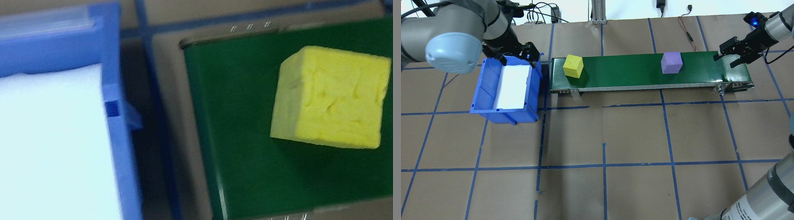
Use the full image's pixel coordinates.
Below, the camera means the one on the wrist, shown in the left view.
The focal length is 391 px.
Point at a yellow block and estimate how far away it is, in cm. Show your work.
Pixel: (330, 97)
Edge pixels: (277, 89), (383, 105)
Span in the image = sqrt((383 - 277)**2 + (105 - 89)**2) = 107 px
Actual span ~ 7.7 cm
Distance from the camera = focal length * actual span / span in the image = 391 * 7.7 / 107 = 28.1 cm
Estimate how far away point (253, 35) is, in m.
0.319
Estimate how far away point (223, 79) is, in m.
0.318
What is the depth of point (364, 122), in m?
0.269
